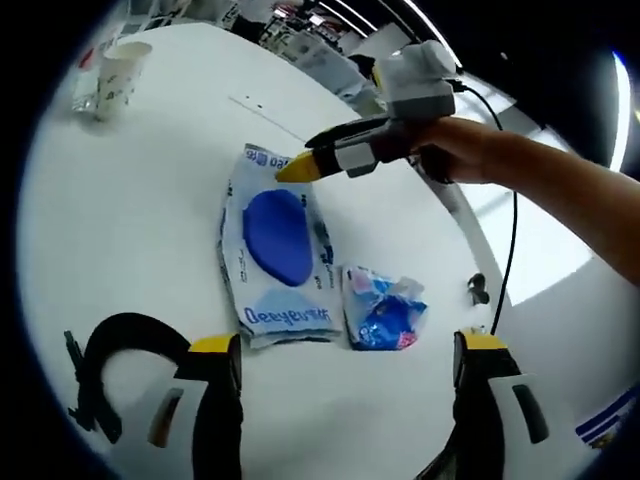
Straight-line distance, the flat wet-wipe pack near x=278, y=247 to the small crumpled blue packet near x=384, y=308: 0.15 m.
The z-distance from the camera to the small crumpled blue packet near x=384, y=308 is 0.25 m.
With the flat wet-wipe pack near x=278, y=247 set to zero depth, the point at x=501, y=202 sits at 1.72 m.
The estimated depth of the point at x=213, y=130 from the camera is 0.20 m.
Measured from the camera, the point at x=359, y=426 is 0.16 m away.
